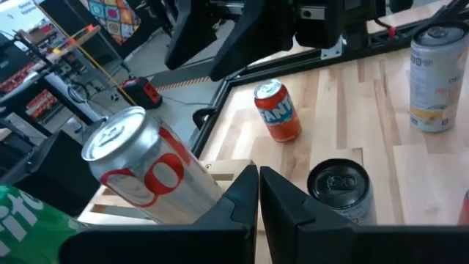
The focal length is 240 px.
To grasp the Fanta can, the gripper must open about 6.3 cm.
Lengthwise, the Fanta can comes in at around 12.6 cm.
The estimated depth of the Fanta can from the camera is 43.4 cm.
